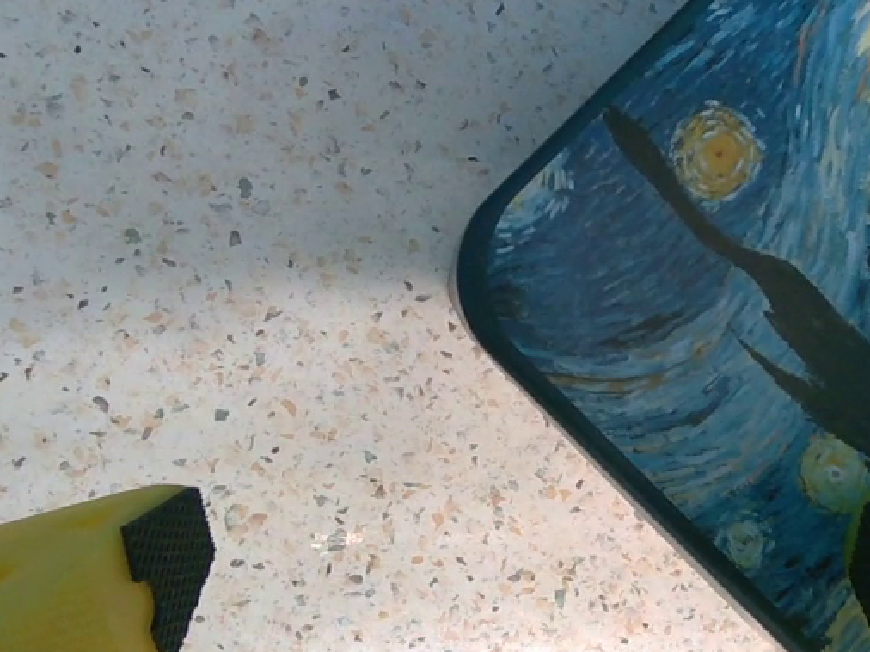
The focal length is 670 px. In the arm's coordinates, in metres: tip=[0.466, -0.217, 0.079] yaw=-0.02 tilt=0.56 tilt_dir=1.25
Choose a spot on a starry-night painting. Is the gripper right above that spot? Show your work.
Starry-night painting: pixel (779, 269)
Where the gripper would land: (473, 440)
Error right in the image ≈ 0.035 m
Error up in the image ≈ 0.035 m
Image right, in the arm's axes = (cos(yaw), sin(yaw)) = (cos(-0.02), sin(-0.02)) = (1.000, -0.020)
Image up, in the arm's axes = (-sin(yaw), cos(yaw)) = (0.020, 1.000)
Move = error right * image right + error up * image up = 0.035 * (1.000, -0.020) + 0.035 * (0.020, 1.000) = (0.036, 0.034) m
Target = tip + move = (0.466, -0.217) + (0.036, 0.034) = (0.502, -0.183) m
Length of the move = sqrt(0.036^2 + 0.034^2) = 0.050 m
Lined up (within 0.02 m)? 0.050 >= 0.02, so no
